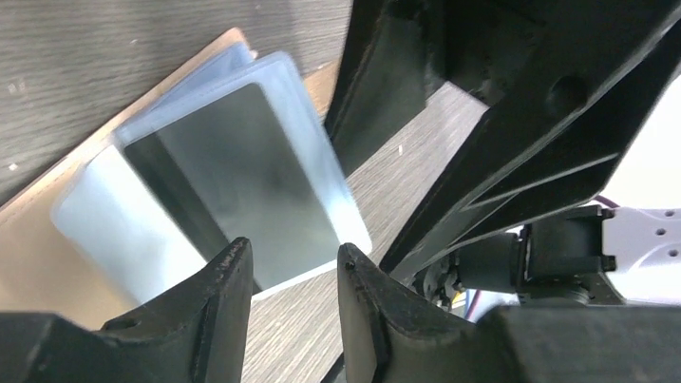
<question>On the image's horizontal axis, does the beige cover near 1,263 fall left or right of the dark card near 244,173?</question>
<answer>left</answer>
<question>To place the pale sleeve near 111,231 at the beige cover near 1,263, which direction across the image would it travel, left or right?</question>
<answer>left</answer>
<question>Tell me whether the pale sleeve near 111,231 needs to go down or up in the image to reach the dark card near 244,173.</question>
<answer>up</answer>
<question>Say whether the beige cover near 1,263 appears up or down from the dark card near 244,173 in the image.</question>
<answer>down</answer>
